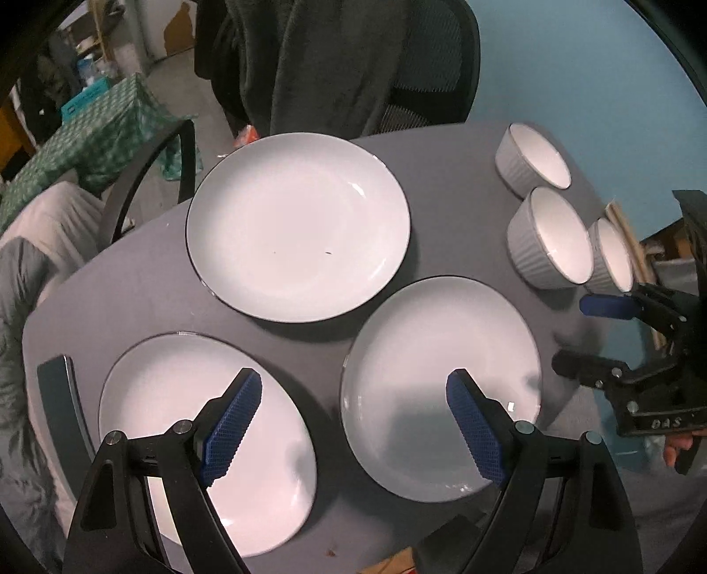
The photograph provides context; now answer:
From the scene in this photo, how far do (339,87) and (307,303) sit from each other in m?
0.370

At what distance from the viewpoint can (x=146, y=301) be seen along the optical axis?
0.173 meters

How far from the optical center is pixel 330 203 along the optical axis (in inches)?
8.82

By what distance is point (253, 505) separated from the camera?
143 mm

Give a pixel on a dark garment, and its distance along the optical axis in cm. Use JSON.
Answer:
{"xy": [354, 66], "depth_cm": 31.3}

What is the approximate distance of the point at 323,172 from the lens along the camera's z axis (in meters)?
0.232

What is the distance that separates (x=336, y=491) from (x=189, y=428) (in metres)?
0.141

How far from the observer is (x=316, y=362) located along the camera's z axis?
0.607 ft

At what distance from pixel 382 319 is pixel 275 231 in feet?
0.351

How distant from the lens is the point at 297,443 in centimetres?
16.4

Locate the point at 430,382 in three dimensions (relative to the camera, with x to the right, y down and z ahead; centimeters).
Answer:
(5.9, 6.4, 19.3)

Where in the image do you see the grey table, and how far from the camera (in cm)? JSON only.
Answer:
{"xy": [446, 177], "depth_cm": 26.0}

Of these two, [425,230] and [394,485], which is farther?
[425,230]

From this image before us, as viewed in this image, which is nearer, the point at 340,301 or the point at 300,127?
the point at 340,301

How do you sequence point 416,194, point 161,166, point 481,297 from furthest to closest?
point 161,166 → point 416,194 → point 481,297

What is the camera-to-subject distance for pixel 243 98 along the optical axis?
0.344 m

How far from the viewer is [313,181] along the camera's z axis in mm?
227

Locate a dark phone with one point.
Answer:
[58,398]

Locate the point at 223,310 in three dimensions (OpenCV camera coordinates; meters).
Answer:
(-0.093, 0.010, 0.184)

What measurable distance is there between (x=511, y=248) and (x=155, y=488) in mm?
383
